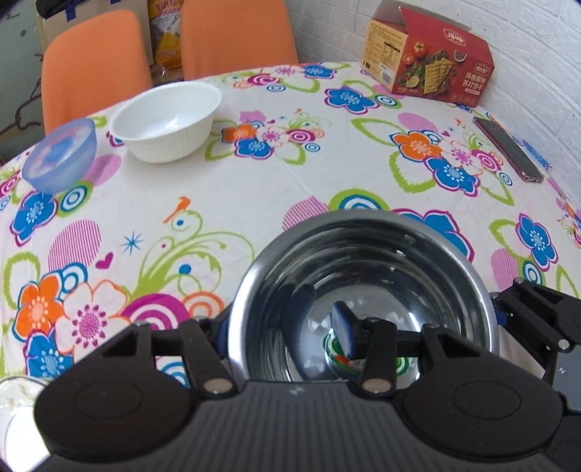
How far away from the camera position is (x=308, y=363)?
0.140 meters

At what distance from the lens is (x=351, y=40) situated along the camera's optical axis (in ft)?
2.122

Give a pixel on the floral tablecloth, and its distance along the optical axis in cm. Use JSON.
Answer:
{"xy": [254, 189], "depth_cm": 21.5}

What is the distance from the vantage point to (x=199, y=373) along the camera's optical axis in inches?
2.55

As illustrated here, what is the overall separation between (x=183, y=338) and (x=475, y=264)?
0.222 meters

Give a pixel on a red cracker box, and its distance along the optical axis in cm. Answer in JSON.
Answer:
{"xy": [429, 58], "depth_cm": 31.1}

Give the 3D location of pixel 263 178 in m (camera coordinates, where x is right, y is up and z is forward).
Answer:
(-0.030, 0.053, 0.223)

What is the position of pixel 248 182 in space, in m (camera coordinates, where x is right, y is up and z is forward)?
(-0.043, 0.049, 0.219)

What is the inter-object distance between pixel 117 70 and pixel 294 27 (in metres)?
0.722

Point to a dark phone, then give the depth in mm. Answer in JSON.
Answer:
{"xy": [508, 149], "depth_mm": 315}

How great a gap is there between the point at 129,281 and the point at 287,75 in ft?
1.182

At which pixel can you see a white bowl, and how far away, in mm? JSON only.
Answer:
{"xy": [167, 120], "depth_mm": 247}

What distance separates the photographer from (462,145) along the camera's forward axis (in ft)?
1.001

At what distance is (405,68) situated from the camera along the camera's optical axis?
1.065ft

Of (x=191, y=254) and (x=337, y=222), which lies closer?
(x=337, y=222)

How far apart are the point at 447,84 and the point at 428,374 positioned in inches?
18.79

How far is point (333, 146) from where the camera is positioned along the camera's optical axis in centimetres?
25.8

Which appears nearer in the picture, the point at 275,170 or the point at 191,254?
the point at 191,254

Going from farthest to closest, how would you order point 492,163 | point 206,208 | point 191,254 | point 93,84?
point 93,84 > point 492,163 > point 206,208 > point 191,254

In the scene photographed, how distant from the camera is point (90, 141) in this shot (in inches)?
7.33

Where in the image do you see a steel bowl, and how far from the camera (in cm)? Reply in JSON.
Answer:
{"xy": [363, 251], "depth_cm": 15.2}

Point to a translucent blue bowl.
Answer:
(60, 156)

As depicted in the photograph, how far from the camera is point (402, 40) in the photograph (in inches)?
11.47
